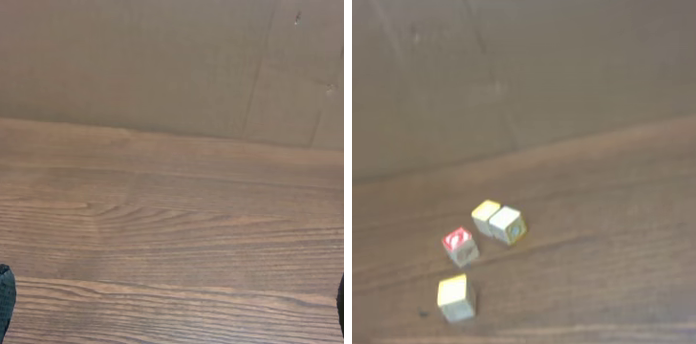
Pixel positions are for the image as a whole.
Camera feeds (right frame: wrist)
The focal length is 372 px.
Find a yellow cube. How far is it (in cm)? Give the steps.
Position in the image: (455, 296)
Edge pixels: (449, 278), (460, 320)
Size in pixels = sqrt((460 - 449)^2 + (320 - 278)^2) = 43 px
Real size ≈ 4.3 cm
Distance from the camera = focal length * real size / size in pixels = 372 * 4.3 / 43 = 37.2 cm
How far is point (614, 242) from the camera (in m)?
0.404
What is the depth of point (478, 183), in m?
0.607
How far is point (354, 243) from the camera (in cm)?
56.5
